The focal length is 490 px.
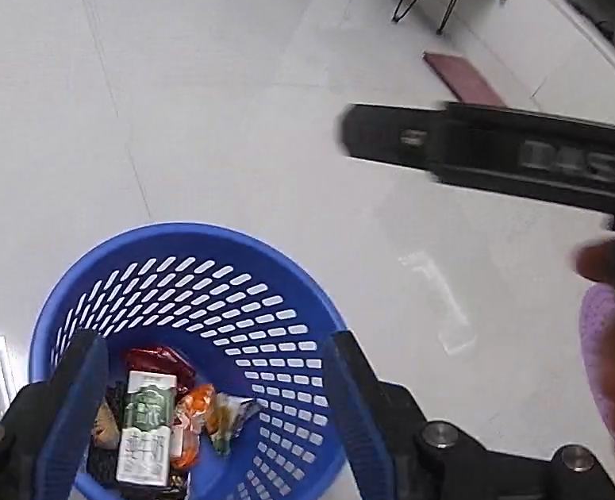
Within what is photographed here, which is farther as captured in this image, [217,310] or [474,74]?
[474,74]

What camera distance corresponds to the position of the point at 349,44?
125.0 centimetres

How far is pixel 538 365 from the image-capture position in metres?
0.894

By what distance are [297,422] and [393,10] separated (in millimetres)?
1522

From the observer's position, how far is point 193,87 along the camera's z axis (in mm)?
878

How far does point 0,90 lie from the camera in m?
0.677

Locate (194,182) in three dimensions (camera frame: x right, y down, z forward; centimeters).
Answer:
(-17.9, -10.6, 75.4)

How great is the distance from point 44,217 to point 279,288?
0.388 metres

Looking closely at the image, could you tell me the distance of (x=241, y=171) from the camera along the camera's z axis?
32.03 inches

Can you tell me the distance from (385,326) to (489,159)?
66.5 centimetres

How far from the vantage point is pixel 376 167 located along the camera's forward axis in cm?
98.3

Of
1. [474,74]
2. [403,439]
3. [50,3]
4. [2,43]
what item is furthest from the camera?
[474,74]

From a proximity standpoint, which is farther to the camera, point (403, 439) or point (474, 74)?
point (474, 74)

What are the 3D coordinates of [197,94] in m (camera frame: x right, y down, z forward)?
(-0.204, -0.294, 0.874)

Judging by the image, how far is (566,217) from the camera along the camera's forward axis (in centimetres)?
129.8

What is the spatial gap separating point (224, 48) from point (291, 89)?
17.6 centimetres

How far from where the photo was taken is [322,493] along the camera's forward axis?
1.102ft

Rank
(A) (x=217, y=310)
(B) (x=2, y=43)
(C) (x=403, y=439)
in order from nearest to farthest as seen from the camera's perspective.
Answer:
(C) (x=403, y=439) → (A) (x=217, y=310) → (B) (x=2, y=43)

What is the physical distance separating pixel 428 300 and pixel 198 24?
0.777 metres

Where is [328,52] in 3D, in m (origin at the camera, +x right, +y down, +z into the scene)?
(0.066, -0.495, 1.168)

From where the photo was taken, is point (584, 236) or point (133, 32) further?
point (584, 236)

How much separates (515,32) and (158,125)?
127.4cm

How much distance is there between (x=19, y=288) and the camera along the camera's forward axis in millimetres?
539
